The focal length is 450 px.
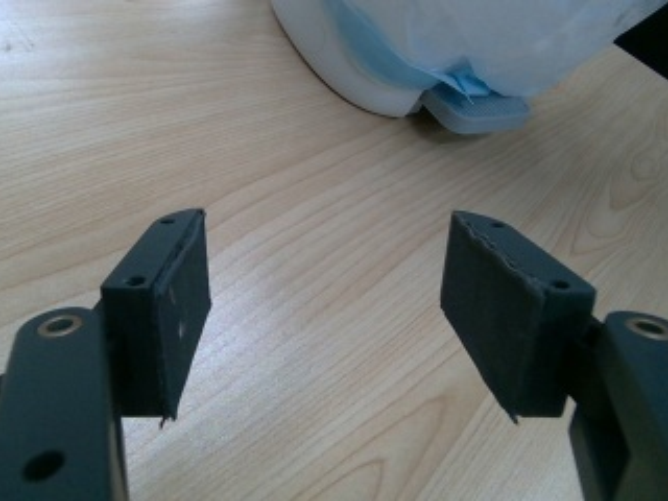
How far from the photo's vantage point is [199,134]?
8.87 inches

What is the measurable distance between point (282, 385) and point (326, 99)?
0.184 meters

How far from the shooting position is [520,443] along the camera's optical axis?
18.8 centimetres

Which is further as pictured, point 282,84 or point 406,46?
point 282,84

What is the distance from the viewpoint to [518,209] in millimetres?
281

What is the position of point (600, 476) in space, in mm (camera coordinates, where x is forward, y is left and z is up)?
(69, -39, -33)

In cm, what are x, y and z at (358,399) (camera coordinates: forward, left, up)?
(17.4, -0.9, -5.7)

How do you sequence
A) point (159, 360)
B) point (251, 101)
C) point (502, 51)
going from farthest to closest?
point (251, 101), point (502, 51), point (159, 360)

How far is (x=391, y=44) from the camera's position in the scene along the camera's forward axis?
0.769 ft

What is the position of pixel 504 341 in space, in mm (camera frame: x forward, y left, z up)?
(90, -33, -18)

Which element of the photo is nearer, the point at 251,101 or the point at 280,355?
the point at 280,355

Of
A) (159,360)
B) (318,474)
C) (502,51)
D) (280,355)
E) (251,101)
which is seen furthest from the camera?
(251,101)

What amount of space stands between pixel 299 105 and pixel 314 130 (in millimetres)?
22

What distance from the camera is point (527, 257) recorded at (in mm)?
89

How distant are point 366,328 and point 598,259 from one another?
167 mm

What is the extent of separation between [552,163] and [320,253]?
8.14 inches

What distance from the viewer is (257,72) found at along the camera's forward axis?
0.272m

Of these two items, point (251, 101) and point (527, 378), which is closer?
point (527, 378)

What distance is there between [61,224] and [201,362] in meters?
0.080

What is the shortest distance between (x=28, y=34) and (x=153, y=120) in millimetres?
85

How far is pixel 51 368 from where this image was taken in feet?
0.199

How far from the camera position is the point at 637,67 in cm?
50.4

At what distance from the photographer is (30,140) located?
0.614 ft
